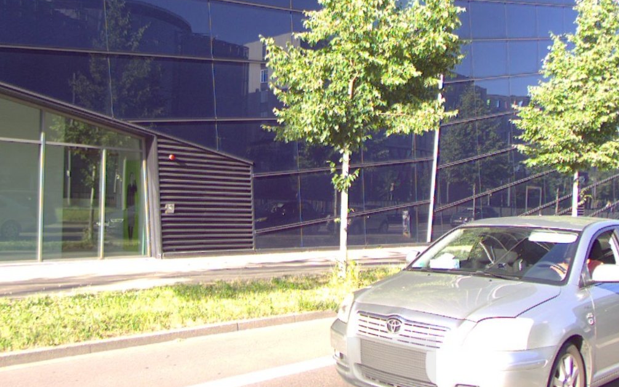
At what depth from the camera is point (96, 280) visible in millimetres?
9531

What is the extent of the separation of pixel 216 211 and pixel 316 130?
4.42 metres

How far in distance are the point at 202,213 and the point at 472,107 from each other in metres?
12.2

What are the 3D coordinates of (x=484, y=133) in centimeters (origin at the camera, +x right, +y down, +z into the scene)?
(626, -209, 2315)

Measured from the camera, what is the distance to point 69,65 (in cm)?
1145

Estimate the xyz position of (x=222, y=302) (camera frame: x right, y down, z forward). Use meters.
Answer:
(-1.21, 1.45, 8.31)

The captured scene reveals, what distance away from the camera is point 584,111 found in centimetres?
1721

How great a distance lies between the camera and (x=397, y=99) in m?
11.1

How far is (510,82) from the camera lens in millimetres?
24692

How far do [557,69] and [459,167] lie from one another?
463 centimetres

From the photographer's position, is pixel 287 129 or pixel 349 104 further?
pixel 287 129

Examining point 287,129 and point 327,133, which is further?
point 287,129

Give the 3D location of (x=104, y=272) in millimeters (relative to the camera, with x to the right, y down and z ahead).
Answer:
(-3611, 1338, 10382)

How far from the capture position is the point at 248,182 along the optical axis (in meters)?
14.8

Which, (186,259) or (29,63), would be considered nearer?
(29,63)

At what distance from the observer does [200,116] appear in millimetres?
13778

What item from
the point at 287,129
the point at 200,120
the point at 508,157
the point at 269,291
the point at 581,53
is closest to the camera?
the point at 269,291

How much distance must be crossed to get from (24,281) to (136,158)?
498 centimetres

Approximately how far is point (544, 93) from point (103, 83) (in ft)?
41.0

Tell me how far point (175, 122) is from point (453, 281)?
9709 millimetres

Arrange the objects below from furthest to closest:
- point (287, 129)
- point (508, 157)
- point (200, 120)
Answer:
point (508, 157) → point (200, 120) → point (287, 129)

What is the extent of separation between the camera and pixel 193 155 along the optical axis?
44.8 ft

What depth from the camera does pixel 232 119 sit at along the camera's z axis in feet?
47.2
